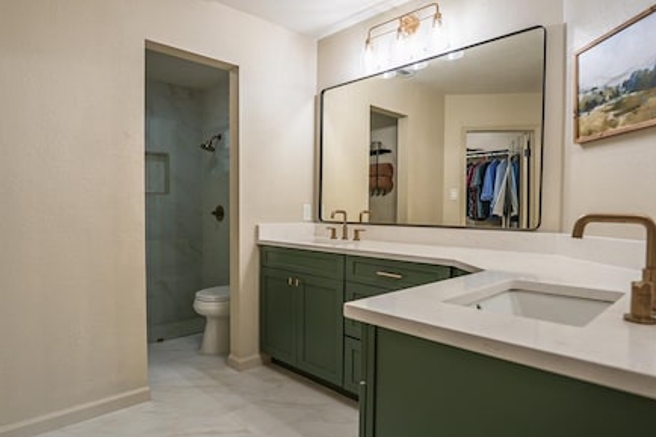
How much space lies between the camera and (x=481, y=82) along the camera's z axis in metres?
2.38

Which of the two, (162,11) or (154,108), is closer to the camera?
(162,11)

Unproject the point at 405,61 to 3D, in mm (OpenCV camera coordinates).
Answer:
(482, -1011, 2663)

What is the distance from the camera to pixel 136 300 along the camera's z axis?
223cm

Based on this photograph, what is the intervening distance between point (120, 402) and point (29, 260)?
934 mm

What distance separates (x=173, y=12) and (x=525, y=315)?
2443 mm

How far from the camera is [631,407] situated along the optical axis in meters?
0.68

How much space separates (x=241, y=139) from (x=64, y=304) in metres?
1.47

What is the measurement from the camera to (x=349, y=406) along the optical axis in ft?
7.66

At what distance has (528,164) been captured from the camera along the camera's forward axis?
2217mm

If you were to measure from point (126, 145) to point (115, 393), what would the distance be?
4.59 ft

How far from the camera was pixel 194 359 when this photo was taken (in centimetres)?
296

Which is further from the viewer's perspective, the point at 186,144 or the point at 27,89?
the point at 186,144

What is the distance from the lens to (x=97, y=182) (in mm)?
2056

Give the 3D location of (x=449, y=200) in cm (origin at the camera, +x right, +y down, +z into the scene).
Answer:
(71, -11, 250)

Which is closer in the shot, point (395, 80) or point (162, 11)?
point (162, 11)

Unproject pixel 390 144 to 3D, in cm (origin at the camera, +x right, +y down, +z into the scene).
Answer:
(41, -50, 278)

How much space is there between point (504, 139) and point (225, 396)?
7.10 ft

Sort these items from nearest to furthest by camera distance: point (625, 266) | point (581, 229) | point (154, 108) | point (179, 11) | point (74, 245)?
point (581, 229) < point (625, 266) < point (74, 245) < point (179, 11) < point (154, 108)

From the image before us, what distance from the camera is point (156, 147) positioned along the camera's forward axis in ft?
11.9

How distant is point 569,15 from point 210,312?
281 cm

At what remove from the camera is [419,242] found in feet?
8.64

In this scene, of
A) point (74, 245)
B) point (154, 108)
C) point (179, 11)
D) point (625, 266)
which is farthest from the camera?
point (154, 108)
